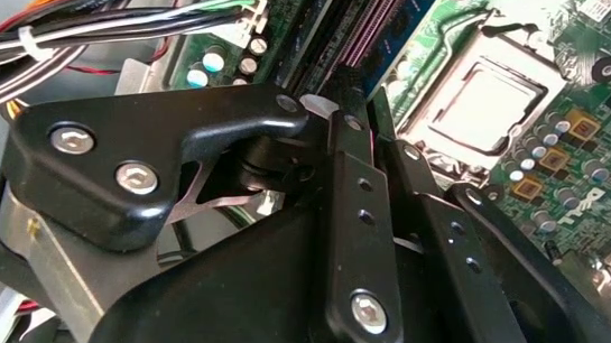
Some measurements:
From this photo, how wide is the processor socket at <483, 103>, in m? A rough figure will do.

I'd put it at 0.05 metres.

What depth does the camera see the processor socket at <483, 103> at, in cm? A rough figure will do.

It's 18 centimetres away.

